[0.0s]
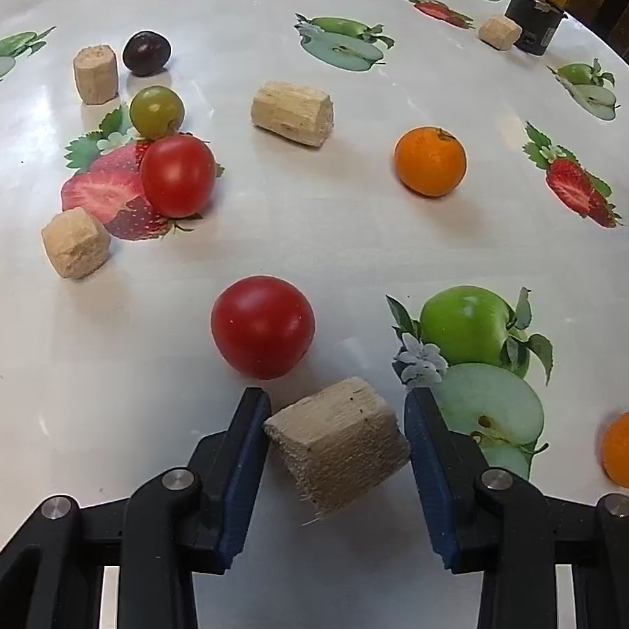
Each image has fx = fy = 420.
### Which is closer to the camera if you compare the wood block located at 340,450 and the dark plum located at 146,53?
The wood block

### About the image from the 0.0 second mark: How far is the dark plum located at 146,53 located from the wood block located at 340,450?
0.22 metres

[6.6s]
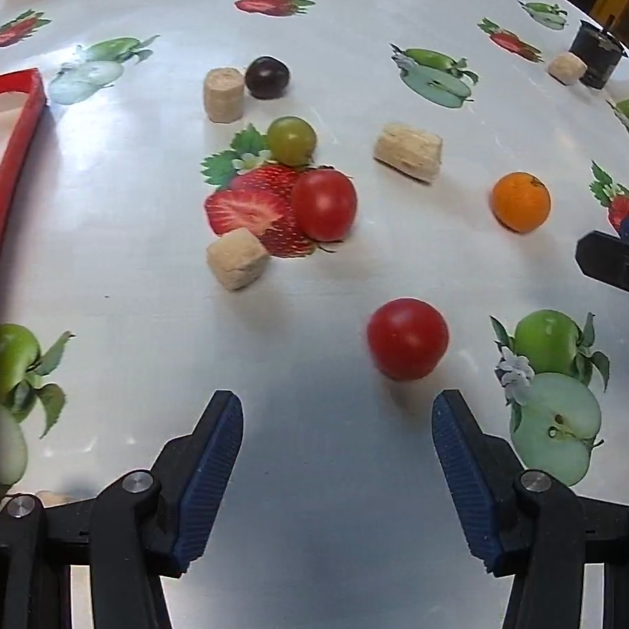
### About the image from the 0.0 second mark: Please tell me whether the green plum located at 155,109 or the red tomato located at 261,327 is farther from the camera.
The green plum

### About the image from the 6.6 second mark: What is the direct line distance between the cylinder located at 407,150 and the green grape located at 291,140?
0.06 metres

